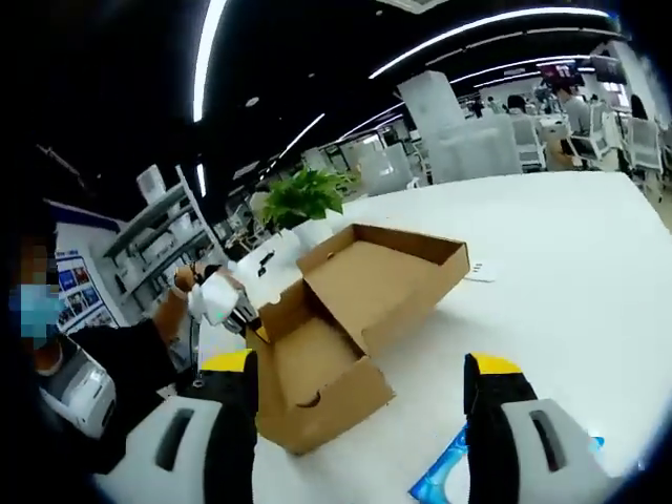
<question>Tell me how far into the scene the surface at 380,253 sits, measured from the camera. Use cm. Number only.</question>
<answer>38.1</answer>
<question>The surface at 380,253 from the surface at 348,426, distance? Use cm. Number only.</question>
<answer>27.6</answer>
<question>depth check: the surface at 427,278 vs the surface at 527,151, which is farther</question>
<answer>surface at 527,151</answer>
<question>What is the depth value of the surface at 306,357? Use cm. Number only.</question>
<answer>33.9</answer>
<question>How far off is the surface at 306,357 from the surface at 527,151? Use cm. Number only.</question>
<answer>254.9</answer>
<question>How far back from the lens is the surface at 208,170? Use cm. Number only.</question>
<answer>364.5</answer>
